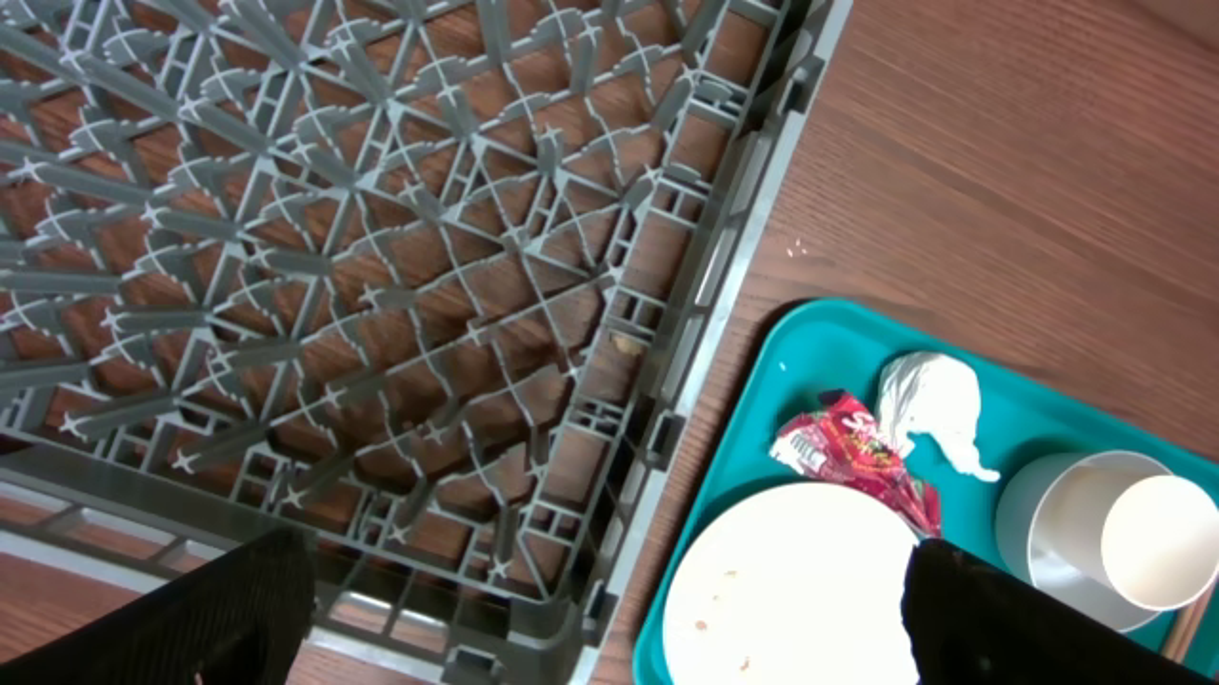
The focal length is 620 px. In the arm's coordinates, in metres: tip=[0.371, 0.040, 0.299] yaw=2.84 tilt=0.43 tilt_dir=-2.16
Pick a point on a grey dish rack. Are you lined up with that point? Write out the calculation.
Grey dish rack: at (286, 364)
Where the gripper would land: (548, 377)
Offset right in the picture ≈ -0.155 m
Offset up in the picture ≈ 0.008 m
Picture right, in the arm's axes = (cos(yaw), sin(yaw)) = (cos(2.84), sin(2.84)) = (-0.955, 0.297)
Picture up, in the arm's axes = (-sin(yaw), cos(yaw)) = (-0.297, -0.955)
Move = offset right * picture right + offset up * picture up = -0.155 * (-0.955, 0.297) + 0.008 * (-0.297, -0.955) = (0.146, -0.054) m
New position = tip + move = (0.371, 0.040) + (0.146, -0.054) = (0.517, -0.014) m
Length of the move = sqrt(0.146^2 + (-0.054)^2) = 0.156 m
Lined up (within 0.02 m)? 0.156 >= 0.02, so no
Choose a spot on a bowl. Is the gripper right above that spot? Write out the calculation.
Bowl: at (1039, 567)
Where the gripper would land: (548, 377)
Offset right in the picture ≈ 0.310 m
Offset up in the picture ≈ -0.118 m
Picture right, in the arm's axes = (cos(yaw), sin(yaw)) = (cos(2.84), sin(2.84)) = (-0.955, 0.297)
Picture up, in the arm's axes = (-sin(yaw), cos(yaw)) = (-0.297, -0.955)
Move = offset right * picture right + offset up * picture up = 0.310 * (-0.955, 0.297) + (-0.118) * (-0.297, -0.955) = (-0.261, 0.205) m
New position = tip + move = (0.371, 0.040) + (-0.261, 0.205) = (0.110, 0.245) m
Length of the move = sqrt((-0.261)^2 + 0.205^2) = 0.332 m
Lined up (within 0.02 m)? 0.332 >= 0.02, so no
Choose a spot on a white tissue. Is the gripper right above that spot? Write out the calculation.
White tissue: at (928, 406)
Where the gripper would land: (548, 377)
Offset right in the picture ≈ 0.240 m
Offset up in the picture ≈ -0.017 m
Picture right, in the arm's axes = (cos(yaw), sin(yaw)) = (cos(2.84), sin(2.84)) = (-0.955, 0.297)
Picture up, in the arm's axes = (-sin(yaw), cos(yaw)) = (-0.297, -0.955)
Move = offset right * picture right + offset up * picture up = 0.240 * (-0.955, 0.297) + (-0.017) * (-0.297, -0.955) = (-0.224, 0.088) m
New position = tip + move = (0.371, 0.040) + (-0.224, 0.088) = (0.147, 0.128) m
Length of the move = sqrt((-0.224)^2 + 0.088^2) = 0.241 m
Lined up (within 0.02 m)? 0.241 >= 0.02, so no
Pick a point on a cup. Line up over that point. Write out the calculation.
Cup: at (1132, 522)
Where the gripper would land: (548, 377)
Offset right in the picture ≈ 0.327 m
Offset up in the picture ≈ -0.075 m
Picture right, in the arm's axes = (cos(yaw), sin(yaw)) = (cos(2.84), sin(2.84)) = (-0.955, 0.297)
Picture up, in the arm's axes = (-sin(yaw), cos(yaw)) = (-0.297, -0.955)
Move = offset right * picture right + offset up * picture up = 0.327 * (-0.955, 0.297) + (-0.075) * (-0.297, -0.955) = (-0.290, 0.169) m
New position = tip + move = (0.371, 0.040) + (-0.290, 0.169) = (0.081, 0.209) m
Length of the move = sqrt((-0.290)^2 + 0.169^2) = 0.336 m
Lined up before the move (within 0.02 m)? 0.336 >= 0.02, so no
